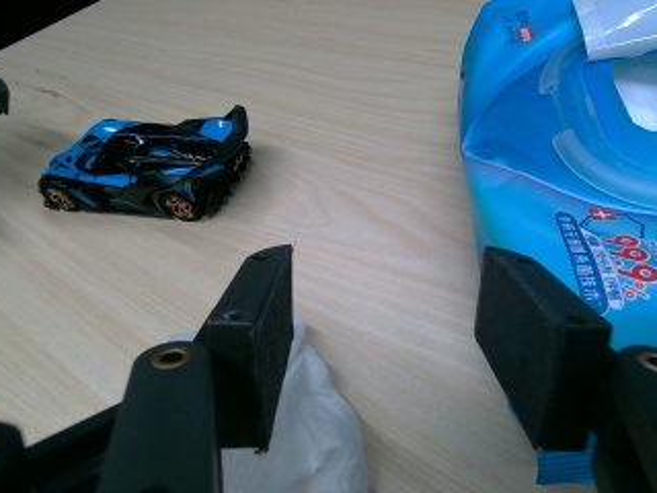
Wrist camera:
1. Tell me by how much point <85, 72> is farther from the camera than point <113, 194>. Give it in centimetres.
17.9 cm
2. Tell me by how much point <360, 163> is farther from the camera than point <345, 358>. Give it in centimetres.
8.2 cm
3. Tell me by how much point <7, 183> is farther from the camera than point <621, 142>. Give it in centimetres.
17.6 cm
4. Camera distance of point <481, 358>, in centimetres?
17.0 cm
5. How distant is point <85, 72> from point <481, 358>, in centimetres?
45.7 cm
